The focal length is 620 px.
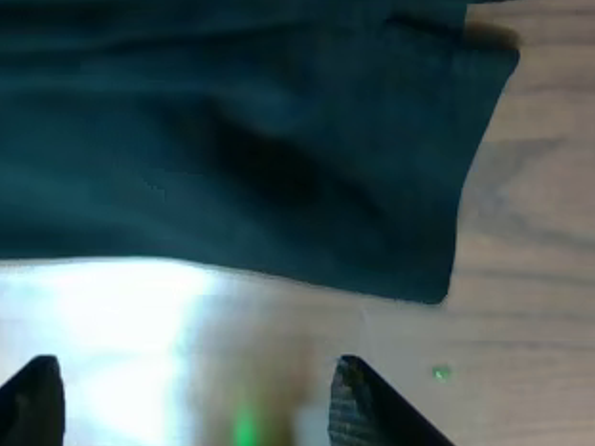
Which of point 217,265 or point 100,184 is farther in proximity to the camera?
point 217,265

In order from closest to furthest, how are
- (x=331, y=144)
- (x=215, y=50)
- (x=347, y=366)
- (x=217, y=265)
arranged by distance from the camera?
1. (x=347, y=366)
2. (x=215, y=50)
3. (x=331, y=144)
4. (x=217, y=265)

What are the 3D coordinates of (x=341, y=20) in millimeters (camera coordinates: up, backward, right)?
(55, -170, 12)

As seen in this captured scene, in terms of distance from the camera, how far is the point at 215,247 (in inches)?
8.17

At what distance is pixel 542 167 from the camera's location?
0.21 m

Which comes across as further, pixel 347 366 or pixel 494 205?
pixel 494 205

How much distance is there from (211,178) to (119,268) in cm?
5.7

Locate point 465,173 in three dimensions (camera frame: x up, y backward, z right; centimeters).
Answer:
(1.6, -20.6, 5.2)

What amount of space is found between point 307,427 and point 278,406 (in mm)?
20

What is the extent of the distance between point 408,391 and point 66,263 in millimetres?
149

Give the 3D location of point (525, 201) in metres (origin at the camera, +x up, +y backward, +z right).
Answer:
(0.007, -0.217, 0.073)

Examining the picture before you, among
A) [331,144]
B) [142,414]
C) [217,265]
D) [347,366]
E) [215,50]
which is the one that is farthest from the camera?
[142,414]

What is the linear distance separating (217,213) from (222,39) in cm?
5.6

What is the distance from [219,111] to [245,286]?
73mm

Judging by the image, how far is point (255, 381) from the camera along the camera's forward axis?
0.862ft

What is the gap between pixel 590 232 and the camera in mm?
227

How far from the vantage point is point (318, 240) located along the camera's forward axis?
20.9 cm

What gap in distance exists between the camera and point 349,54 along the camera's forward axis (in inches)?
6.98

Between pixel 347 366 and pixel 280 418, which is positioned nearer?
pixel 347 366

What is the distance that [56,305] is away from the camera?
229mm

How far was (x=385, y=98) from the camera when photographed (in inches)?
7.37

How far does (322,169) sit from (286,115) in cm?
2.4

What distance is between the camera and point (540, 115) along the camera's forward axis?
197mm
